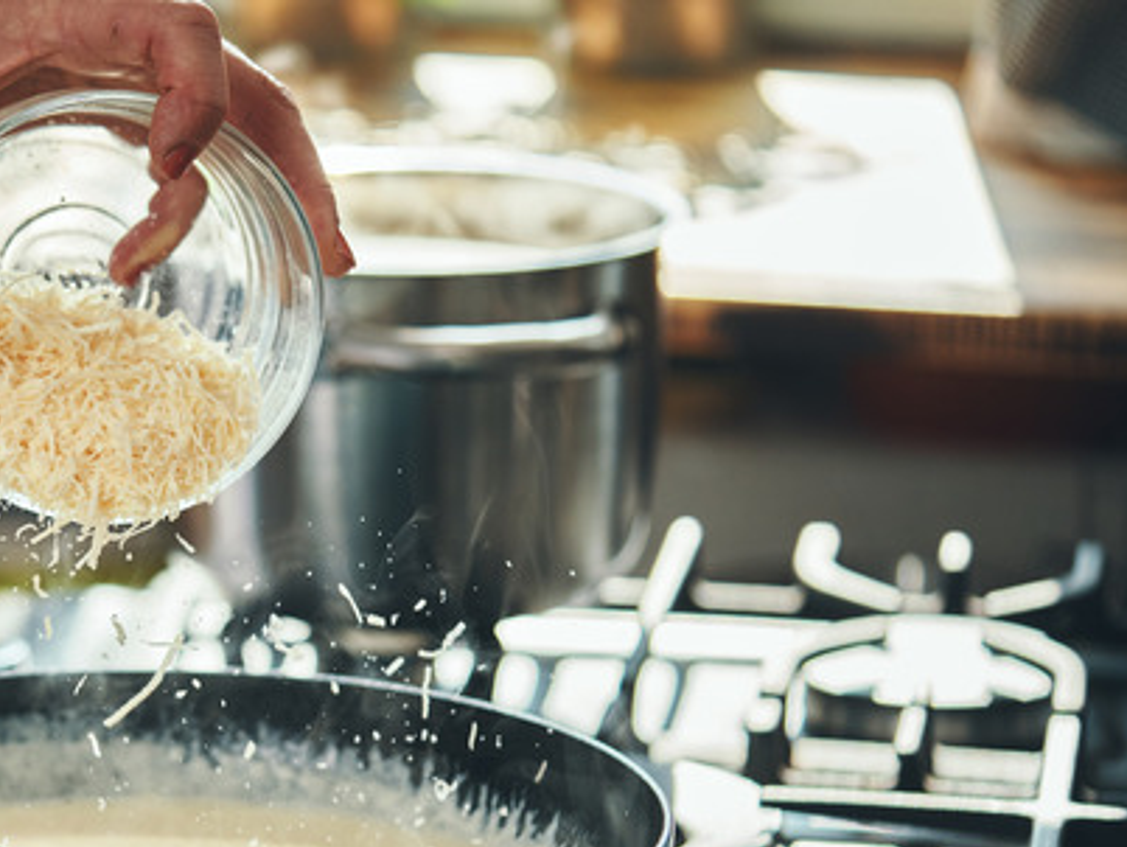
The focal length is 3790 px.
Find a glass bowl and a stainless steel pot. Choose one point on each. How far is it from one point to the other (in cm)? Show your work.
Glass bowl: pixel (79, 220), depth ≈ 116.8 cm
Stainless steel pot: pixel (463, 402), depth ≈ 124.8 cm
Gap across the image ≈ 13.7 cm
Depth gap = 124.8 - 116.8 = 8.0 cm
Total distance = √(gap across the image² + depth gap²) = √(13.7² + 8.0²) = 15.9 cm
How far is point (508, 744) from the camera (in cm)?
109.3
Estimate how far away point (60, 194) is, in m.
1.166
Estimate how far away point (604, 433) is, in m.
1.263
